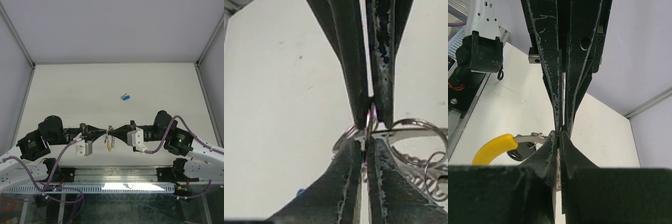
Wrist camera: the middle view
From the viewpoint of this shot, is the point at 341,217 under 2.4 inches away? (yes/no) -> no
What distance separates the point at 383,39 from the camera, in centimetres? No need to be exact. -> 13
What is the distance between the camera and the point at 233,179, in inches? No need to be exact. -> 29
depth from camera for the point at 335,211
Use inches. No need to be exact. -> 3
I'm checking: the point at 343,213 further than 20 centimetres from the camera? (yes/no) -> no
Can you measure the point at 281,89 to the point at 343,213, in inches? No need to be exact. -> 26
